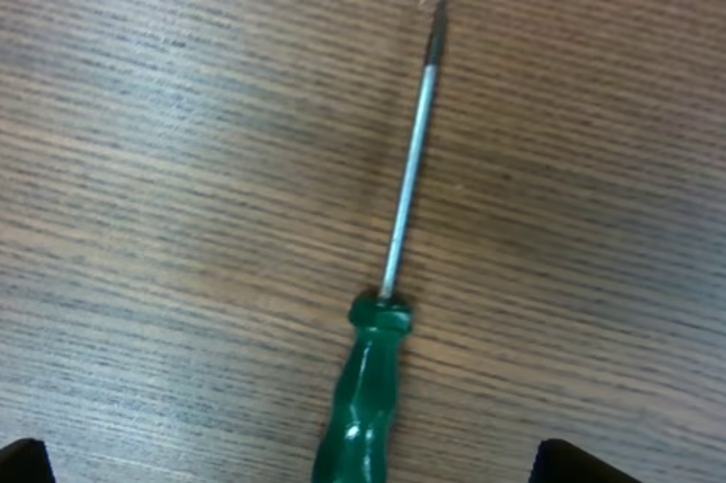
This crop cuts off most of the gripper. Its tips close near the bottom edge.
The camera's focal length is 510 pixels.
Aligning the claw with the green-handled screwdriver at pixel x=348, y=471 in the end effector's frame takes 1.4 cm to the right and 2.5 cm down.
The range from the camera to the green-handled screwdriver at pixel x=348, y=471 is 12.6 cm.
